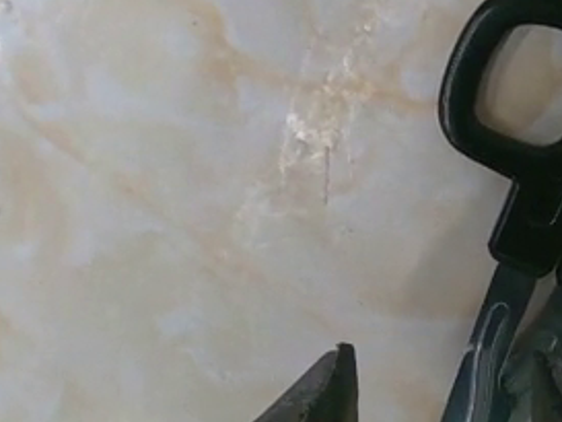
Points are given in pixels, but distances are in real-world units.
how far between the spot at pixel (262, 173) and the spot at pixel (237, 245)
16 millimetres
How far off is the spot at pixel (490, 361) from whoever took this picture?
166 millimetres
Where along the depth axis is the spot at pixel (348, 204), counting from the camera?
168 millimetres
Depth estimate for the spot at pixel (237, 245), please.
178 millimetres
